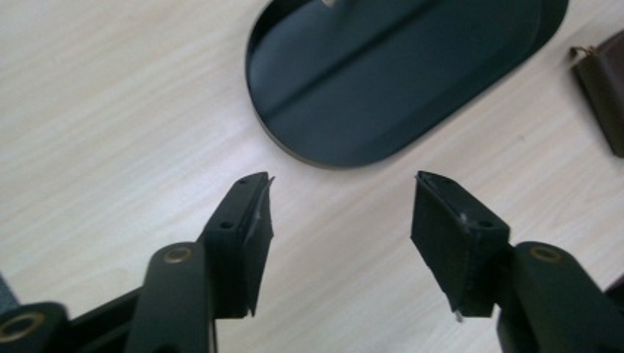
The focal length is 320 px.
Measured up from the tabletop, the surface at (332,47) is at 0.0 cm.
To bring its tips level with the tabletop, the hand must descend 14.7 cm.
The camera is 25.9 cm above the tabletop.
